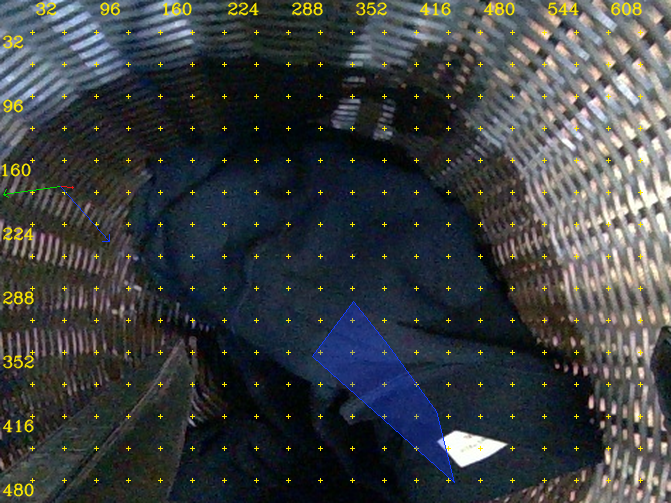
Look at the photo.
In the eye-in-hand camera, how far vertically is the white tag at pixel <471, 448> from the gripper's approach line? Around 22.6 cm down, I think.
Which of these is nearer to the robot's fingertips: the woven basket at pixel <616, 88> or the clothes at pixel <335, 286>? The woven basket, it's closer.
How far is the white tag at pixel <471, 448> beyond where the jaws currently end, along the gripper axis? 15.5 cm or so.
